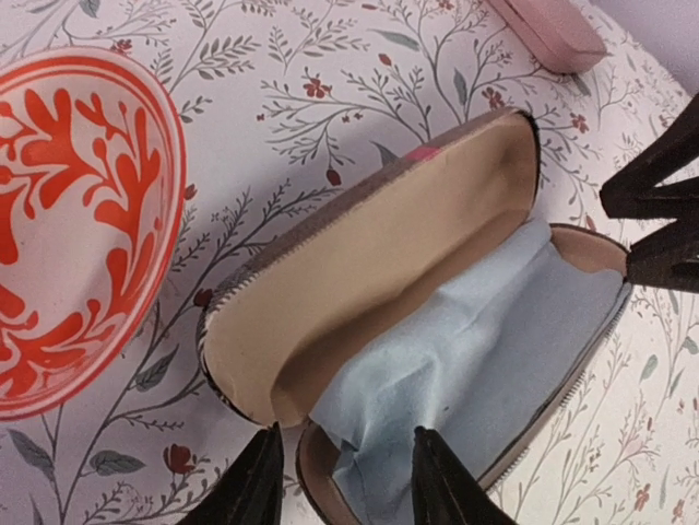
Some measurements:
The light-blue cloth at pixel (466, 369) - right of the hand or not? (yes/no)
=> yes
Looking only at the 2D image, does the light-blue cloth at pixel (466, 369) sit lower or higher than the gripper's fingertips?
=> In the 2D image, the light-blue cloth at pixel (466, 369) appears higher than the gripper's fingertips.
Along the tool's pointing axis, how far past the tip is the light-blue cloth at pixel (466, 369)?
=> Close to 2.9 cm.
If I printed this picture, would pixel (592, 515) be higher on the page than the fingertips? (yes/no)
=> No.
